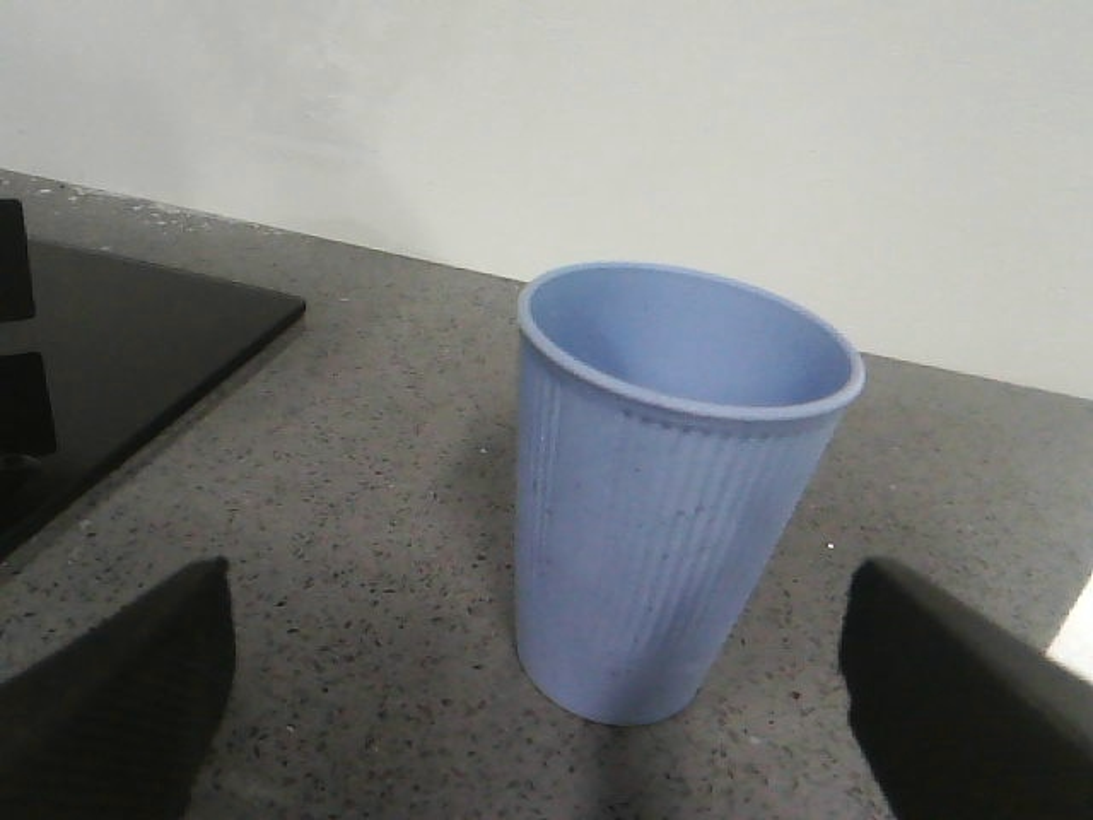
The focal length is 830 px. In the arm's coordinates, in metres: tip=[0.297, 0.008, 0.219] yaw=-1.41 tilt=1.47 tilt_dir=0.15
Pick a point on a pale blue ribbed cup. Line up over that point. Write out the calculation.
Pale blue ribbed cup: pixel (673, 496)
Where the gripper would land: below the picture
Gap right in the picture ≈ 0.025 m
Gap up in the picture ≈ 0.050 m
Picture right, in the arm's axes = (cos(yaw), sin(yaw)) = (cos(-1.41), sin(-1.41)) = (0.160, -0.987)
Picture up, in the arm's axes = (-sin(yaw), cos(yaw)) = (0.987, 0.160)
Move = gap right × picture right + gap up × picture up = 0.025 × (0.160, -0.987) + 0.050 × (0.987, 0.160) = (0.053, -0.017) m
Target = tip + move = (0.297, 0.008) + (0.053, -0.017) = (0.350, -0.009) m
Length of the move = √(0.053² + (-0.017)²) = 0.056 m
Lined up already (within 0.02 m)? 0.056 ≥ 0.02, so no
